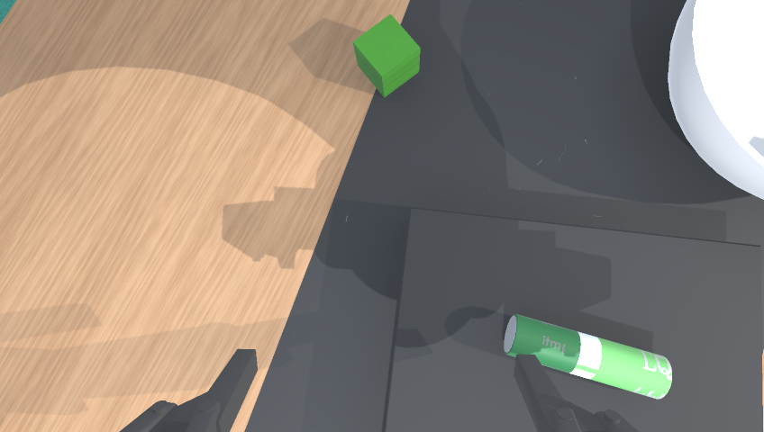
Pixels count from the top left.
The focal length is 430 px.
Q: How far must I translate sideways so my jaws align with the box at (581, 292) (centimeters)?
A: Should be 9.1 centimeters to the right.
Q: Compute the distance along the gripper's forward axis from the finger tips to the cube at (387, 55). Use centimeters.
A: Approximately 9.7 centimeters.
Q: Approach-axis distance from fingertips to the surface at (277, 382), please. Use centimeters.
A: About 4.4 centimeters.
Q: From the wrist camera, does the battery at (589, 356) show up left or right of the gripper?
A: I'm going with right.
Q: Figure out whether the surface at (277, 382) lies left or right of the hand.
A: The answer is left.
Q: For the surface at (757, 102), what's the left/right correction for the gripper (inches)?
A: For the surface at (757, 102): 7.9 inches to the right.
